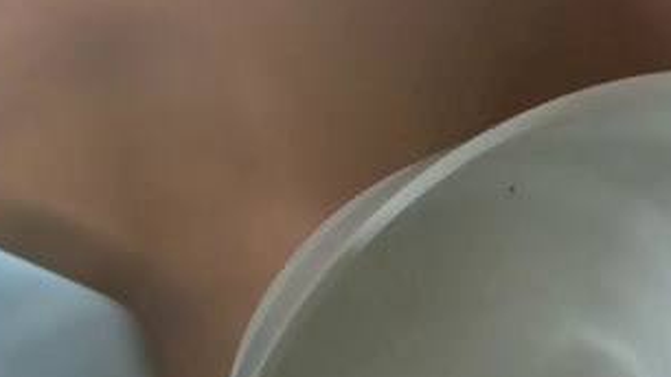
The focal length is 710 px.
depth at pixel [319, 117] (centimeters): 25.7
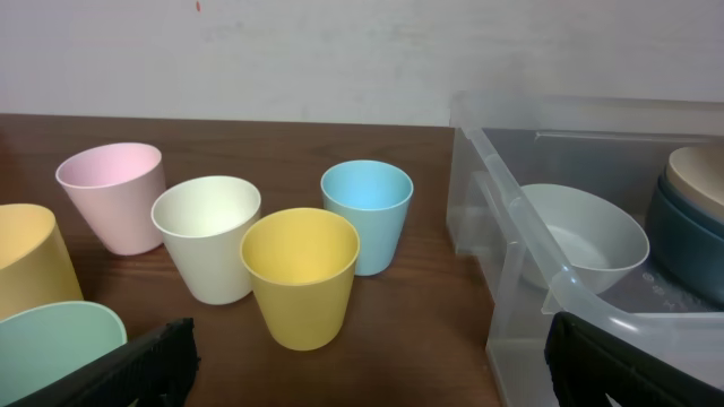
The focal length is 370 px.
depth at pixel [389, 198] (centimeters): 33.4
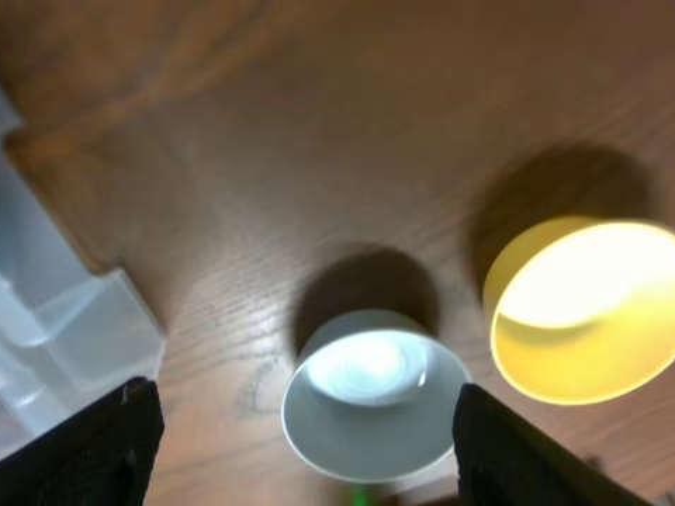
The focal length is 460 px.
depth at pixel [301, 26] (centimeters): 24.2
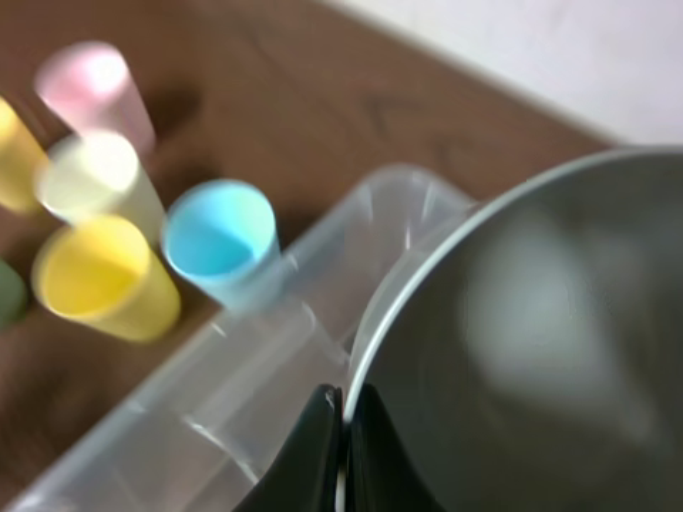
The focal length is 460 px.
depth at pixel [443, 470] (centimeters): 13.0
